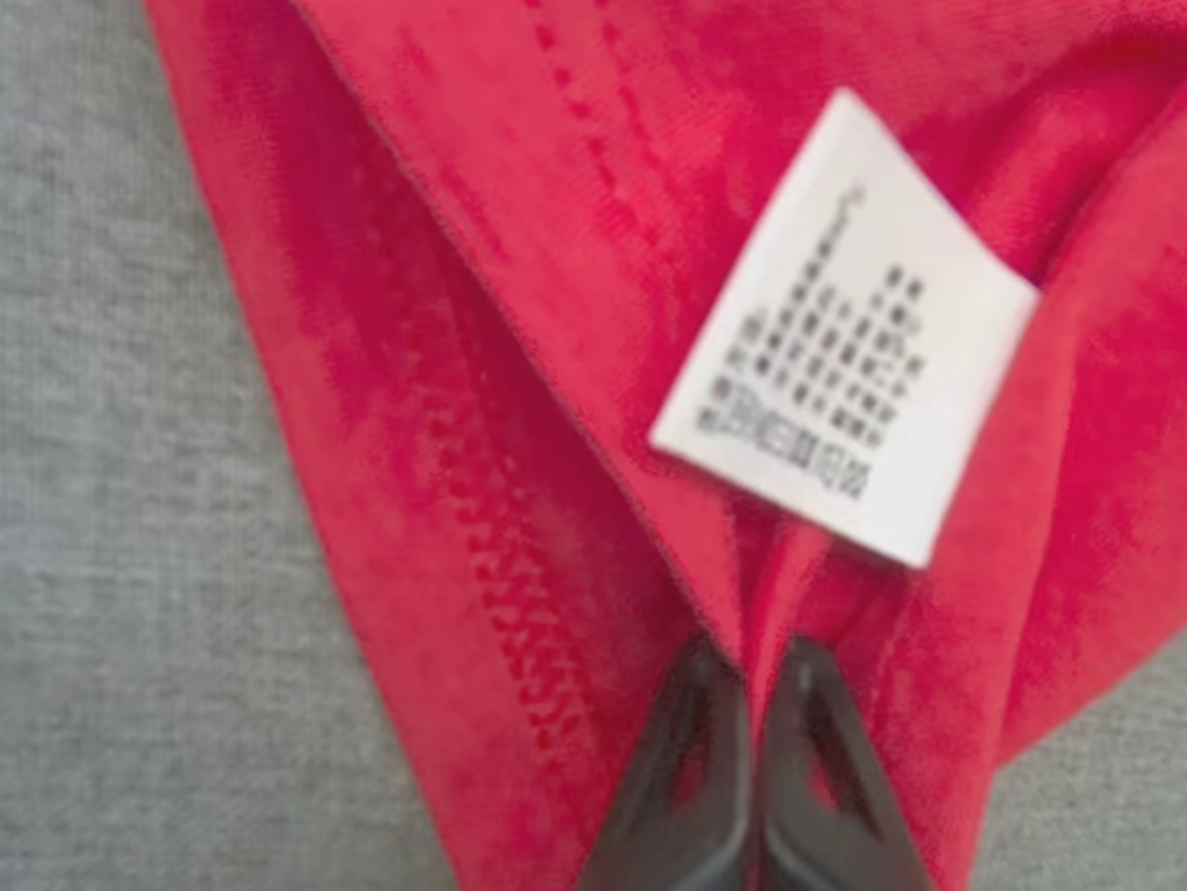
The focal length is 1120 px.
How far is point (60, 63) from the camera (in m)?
0.086
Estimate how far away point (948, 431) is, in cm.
10.1
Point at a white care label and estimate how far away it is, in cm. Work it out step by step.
Position in the image: (868, 318)
Endpoints: (783, 506), (935, 191)
Apparent size = √((935 − 783)² + (506 − 191)²) = 350 px
True size ≈ 3.0 cm
Distance from the camera = focal length × true size ÷ apparent size = 1120 × 3.0 ÷ 350 = 9.6 cm
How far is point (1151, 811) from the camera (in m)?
0.125
